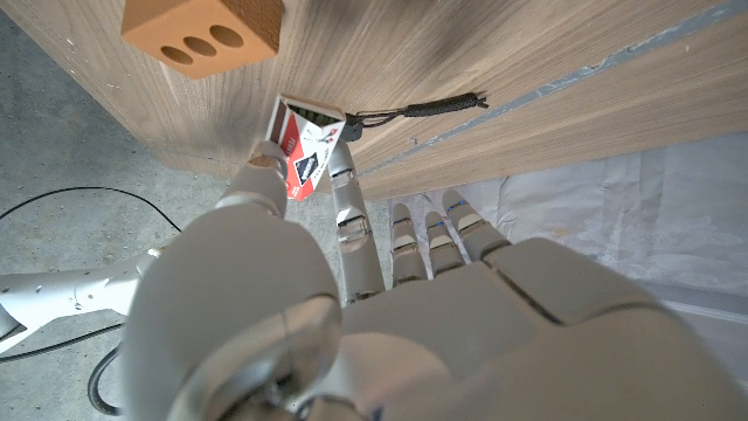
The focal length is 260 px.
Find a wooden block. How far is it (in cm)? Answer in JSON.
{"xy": [201, 29], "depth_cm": 17.0}
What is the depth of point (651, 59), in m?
0.217
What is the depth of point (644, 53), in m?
0.211
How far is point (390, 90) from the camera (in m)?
0.291
